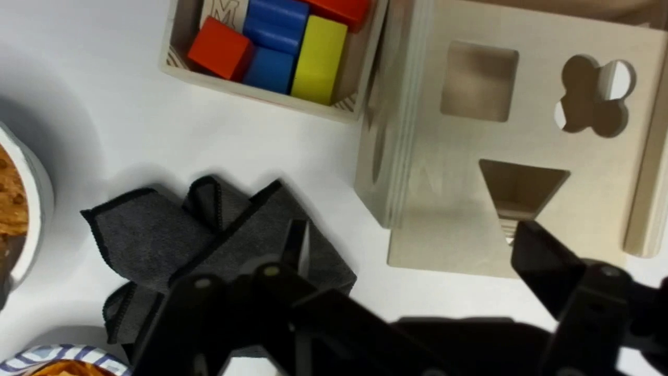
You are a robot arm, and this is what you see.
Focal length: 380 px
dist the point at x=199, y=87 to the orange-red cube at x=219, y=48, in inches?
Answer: The distance is about 2.8 in.
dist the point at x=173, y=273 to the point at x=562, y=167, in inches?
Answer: The distance is about 10.2 in.
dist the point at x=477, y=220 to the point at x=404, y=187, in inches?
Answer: The distance is about 1.7 in.
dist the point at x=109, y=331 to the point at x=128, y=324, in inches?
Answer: The distance is about 0.6 in.
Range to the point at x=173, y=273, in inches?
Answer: Estimated at 11.0 in.
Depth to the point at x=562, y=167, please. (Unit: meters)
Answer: Approximately 0.193 m.
